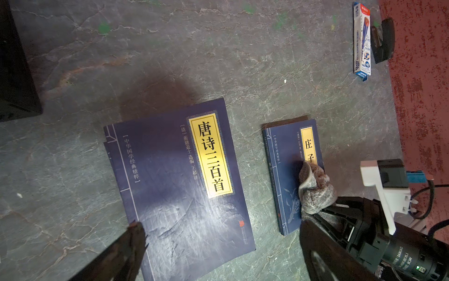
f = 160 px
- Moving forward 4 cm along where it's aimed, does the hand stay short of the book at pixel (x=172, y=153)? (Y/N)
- Y
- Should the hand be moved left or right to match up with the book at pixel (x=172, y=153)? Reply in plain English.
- To grasp the book at pixel (x=172, y=153), the jaws have to slide left.
